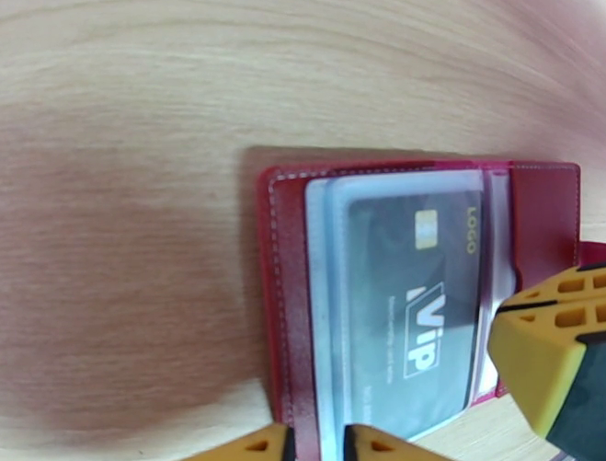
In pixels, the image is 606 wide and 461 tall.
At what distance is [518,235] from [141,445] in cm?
15.1

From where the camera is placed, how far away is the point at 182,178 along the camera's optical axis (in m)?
0.092

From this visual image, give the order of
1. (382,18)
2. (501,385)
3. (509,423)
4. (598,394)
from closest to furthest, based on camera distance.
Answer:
(598,394), (382,18), (501,385), (509,423)

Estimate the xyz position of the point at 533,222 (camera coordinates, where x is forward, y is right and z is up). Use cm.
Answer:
(13.6, 9.3, 0.4)

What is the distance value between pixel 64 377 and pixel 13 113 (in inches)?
2.78

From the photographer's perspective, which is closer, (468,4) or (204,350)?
(204,350)

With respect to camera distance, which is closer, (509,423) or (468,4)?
(468,4)

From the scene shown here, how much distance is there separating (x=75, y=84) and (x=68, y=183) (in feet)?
0.082

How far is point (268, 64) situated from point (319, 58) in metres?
0.015

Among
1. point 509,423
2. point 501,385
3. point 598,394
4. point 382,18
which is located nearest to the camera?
point 598,394

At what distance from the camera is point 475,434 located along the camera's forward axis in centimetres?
15.5

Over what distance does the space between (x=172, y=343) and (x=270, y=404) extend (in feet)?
0.119

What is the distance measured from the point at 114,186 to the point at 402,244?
0.078 meters

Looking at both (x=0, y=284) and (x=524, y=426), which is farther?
(x=524, y=426)

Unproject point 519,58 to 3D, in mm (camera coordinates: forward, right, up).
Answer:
(135, 93, 76)

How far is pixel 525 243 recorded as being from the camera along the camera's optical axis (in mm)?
135

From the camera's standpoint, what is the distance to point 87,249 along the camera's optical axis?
8.4cm

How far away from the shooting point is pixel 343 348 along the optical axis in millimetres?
103

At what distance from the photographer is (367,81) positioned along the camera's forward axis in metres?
0.108

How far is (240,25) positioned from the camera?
92 mm

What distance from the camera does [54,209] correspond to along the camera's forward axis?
0.079 meters

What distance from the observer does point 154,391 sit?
0.094m

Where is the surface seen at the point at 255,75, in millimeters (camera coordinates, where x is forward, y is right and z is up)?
(95, -13, 41)
